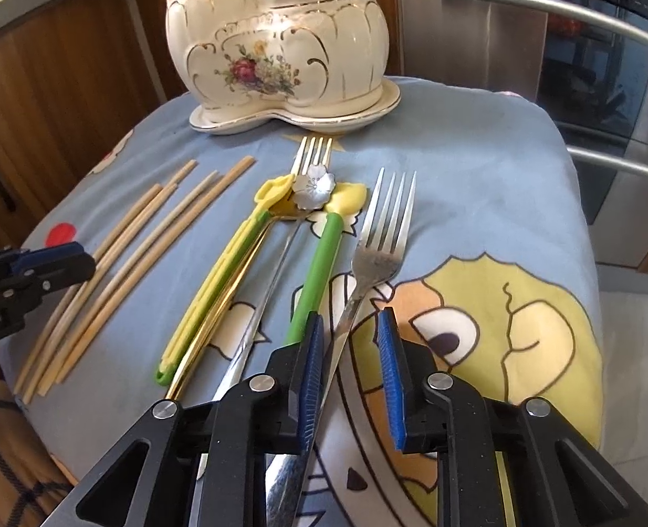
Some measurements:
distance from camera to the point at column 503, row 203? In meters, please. About 0.159 m
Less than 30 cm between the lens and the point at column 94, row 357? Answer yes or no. Yes
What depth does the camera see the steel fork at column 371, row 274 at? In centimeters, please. About 14.7 cm
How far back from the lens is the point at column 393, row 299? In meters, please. About 0.137 m
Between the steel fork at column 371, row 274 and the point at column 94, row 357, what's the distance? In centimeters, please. About 15.3 cm
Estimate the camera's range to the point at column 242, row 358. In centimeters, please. About 13.0 cm
